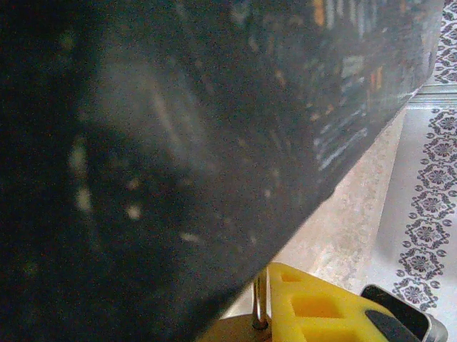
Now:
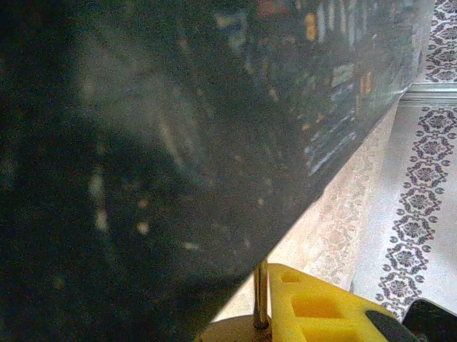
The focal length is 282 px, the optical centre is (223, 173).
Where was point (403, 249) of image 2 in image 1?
[416, 253]
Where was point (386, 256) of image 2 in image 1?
[399, 261]
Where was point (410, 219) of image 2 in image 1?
[423, 223]
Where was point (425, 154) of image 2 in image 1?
[436, 157]
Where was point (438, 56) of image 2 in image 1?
[447, 57]
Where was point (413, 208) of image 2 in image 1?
[425, 211]
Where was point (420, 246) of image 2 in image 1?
[435, 251]
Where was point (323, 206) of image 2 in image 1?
[334, 208]
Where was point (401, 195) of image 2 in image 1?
[413, 199]
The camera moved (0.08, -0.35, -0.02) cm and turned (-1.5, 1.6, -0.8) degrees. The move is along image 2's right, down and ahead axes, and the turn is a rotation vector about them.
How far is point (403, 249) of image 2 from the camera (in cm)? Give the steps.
Match in image 1: (416, 253)
Lens distortion: small
Corrected for the turn = (416, 253) rotated by (1.5, -1.6, 0.8) degrees = (402, 246)
Disparity in y = 246 - 249 = -3 px, too small to triangulate
Estimated depth ≈ 55.9 cm
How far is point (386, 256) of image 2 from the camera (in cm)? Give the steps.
Match in image 1: (399, 261)
Lens distortion: small
Corrected for the turn = (399, 261) rotated by (1.5, -1.6, 0.8) degrees = (386, 254)
Disparity in y = 254 - 256 = -2 px, too small to triangulate
Estimated depth ≈ 57.0 cm
